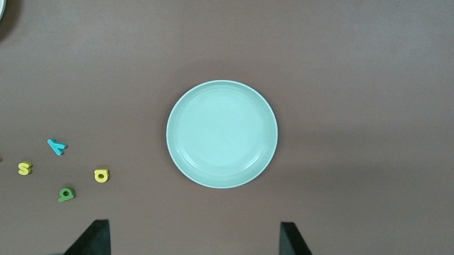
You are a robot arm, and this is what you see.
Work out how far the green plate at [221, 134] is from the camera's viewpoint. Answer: Estimated at 21.1 in.
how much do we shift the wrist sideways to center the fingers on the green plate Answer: For the green plate: 0.9 in to the right.
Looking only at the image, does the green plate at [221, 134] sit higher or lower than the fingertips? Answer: The green plate at [221, 134] is higher in the image.
